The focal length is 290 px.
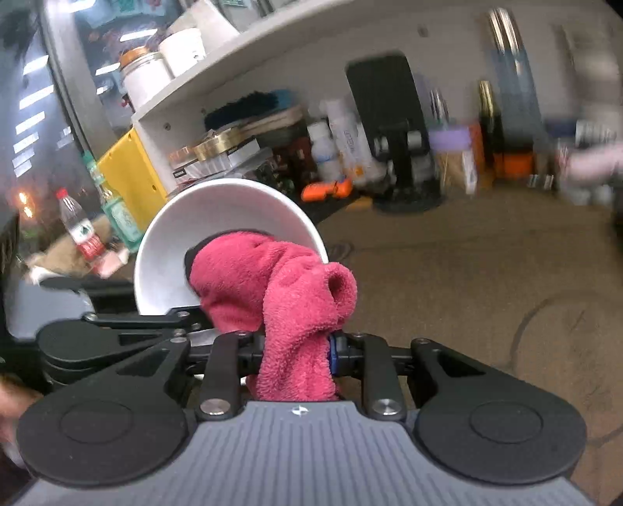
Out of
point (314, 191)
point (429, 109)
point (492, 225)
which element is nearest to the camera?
point (492, 225)

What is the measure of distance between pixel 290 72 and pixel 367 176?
22.9 cm

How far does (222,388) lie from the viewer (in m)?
0.064

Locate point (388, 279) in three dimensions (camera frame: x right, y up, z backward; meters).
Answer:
(0.069, -0.019, -0.222)

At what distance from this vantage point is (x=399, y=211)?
299 millimetres

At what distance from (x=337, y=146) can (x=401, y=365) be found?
358 mm

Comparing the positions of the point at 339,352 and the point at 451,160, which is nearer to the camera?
the point at 339,352

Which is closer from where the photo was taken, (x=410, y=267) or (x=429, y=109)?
(x=410, y=267)

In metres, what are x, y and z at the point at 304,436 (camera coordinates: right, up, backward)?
(0.001, -0.035, -0.048)

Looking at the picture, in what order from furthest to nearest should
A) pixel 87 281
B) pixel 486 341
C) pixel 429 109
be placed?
pixel 429 109, pixel 87 281, pixel 486 341

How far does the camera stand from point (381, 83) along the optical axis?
25.2cm

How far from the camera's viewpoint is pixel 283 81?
1.412 ft

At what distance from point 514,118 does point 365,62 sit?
0.692 ft

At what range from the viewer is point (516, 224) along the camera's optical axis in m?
0.205

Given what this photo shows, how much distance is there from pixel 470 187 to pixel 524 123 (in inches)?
5.65

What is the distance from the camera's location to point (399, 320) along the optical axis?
184 millimetres

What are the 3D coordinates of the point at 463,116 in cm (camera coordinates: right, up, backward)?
(23.3, 20.0, -33.4)

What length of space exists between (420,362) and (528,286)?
143 mm

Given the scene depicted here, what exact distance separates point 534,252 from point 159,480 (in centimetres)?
25.1

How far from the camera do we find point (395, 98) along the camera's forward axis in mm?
256

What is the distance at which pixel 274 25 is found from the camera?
22.1cm

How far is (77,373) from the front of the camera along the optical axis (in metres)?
0.094

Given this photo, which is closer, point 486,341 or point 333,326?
point 333,326
